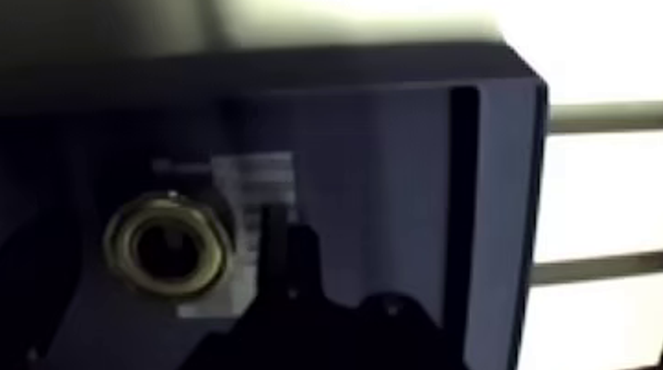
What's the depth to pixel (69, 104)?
Approximately 144 mm.
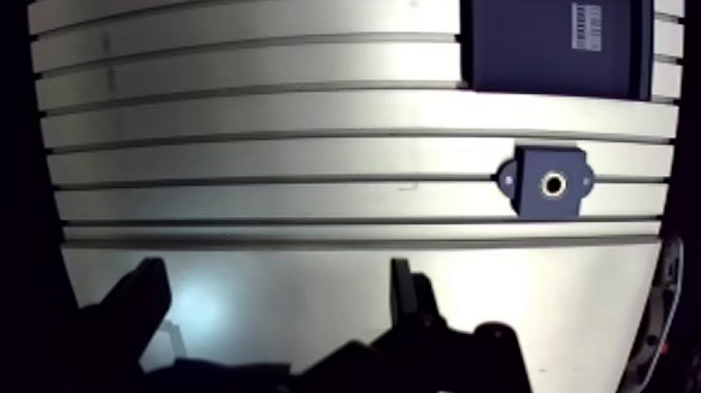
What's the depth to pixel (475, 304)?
Approximately 532 mm.
